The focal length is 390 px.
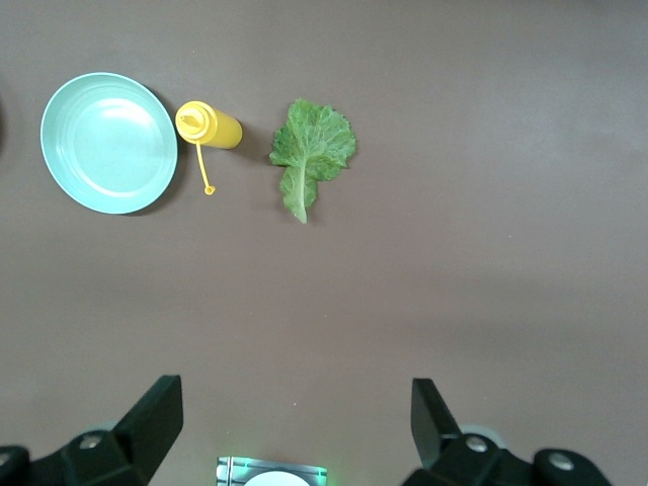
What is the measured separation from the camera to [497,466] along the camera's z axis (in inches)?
3.83

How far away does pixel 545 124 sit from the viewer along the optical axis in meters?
0.573

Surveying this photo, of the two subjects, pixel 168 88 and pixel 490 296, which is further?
pixel 490 296

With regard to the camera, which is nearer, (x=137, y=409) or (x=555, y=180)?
(x=137, y=409)

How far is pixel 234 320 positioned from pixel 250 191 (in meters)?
0.214

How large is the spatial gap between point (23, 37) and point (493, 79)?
2.228ft

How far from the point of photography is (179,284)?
634 mm

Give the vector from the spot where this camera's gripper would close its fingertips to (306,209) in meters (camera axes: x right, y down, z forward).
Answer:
(-0.020, -0.115, 0.439)

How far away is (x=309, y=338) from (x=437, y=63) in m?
0.466

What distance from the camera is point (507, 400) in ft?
2.194

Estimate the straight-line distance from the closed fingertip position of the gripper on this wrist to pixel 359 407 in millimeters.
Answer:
562

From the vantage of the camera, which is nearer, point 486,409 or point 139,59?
point 139,59

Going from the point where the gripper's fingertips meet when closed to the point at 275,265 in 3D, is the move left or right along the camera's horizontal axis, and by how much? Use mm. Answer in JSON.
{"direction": "left", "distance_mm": 70}

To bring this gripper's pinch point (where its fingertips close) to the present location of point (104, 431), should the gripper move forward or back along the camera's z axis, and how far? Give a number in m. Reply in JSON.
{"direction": "back", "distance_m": 0.053}

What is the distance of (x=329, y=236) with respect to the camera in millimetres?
614

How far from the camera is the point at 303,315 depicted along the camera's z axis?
2.106 ft

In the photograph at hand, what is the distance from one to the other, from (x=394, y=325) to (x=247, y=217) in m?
0.294

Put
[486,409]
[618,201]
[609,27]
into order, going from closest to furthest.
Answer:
[609,27] → [618,201] → [486,409]

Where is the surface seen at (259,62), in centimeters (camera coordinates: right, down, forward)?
(-9.6, -26.3, 56.2)

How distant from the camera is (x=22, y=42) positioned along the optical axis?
56.1 centimetres

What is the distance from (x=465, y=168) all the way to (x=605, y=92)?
0.225 m

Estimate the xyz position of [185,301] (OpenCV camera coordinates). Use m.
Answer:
(-0.231, 0.092, 0.640)

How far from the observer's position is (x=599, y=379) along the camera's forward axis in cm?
65.8

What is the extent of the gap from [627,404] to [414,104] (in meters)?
0.624

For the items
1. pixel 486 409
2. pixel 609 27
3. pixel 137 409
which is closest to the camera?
pixel 137 409

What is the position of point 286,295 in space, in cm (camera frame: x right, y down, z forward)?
(-6.6, 8.1, 63.5)

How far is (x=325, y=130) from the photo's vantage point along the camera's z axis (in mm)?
567
